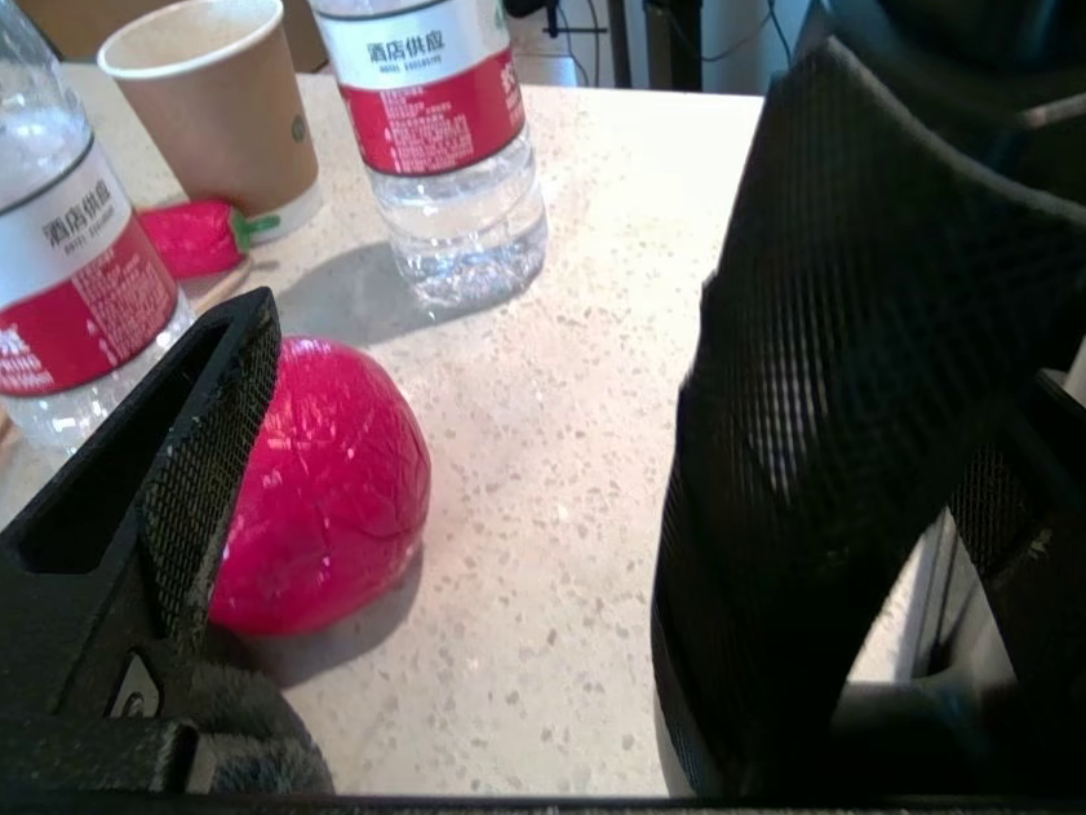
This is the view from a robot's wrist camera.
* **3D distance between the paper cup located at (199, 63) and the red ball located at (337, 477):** 21.2 cm
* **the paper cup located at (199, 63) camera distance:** 33.2 cm
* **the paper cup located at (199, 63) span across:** 6.5 cm
